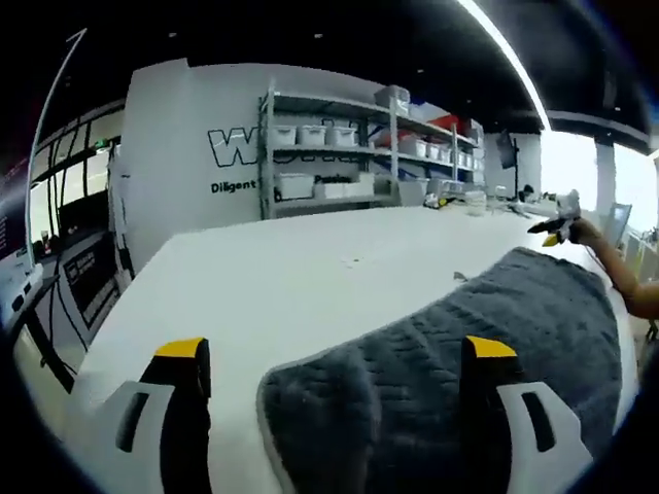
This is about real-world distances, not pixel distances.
**Pixel 222,165 to pixel 242,147, how far? Use a full sentence.**
Measured point to point, pixel 222,165 and pixel 242,147 are 0.25 m apart.

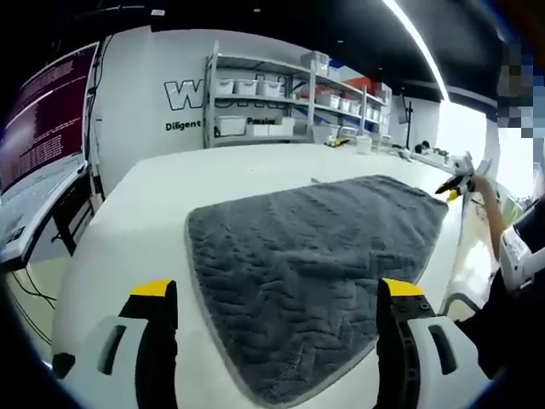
**Pixel 373,177 to pixel 174,108, how far? Use a full sentence.**
Measured point to point, pixel 373,177 and pixel 174,108 are 2.63 m apart.

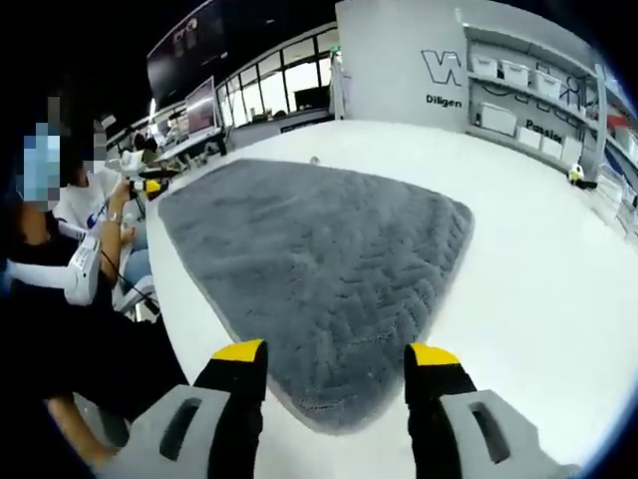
**Pixel 351,333 to pixel 409,100, how far? Use a full sentence.**
Measured point to point, pixel 351,333 and pixel 409,100 are 2.92 m apart.

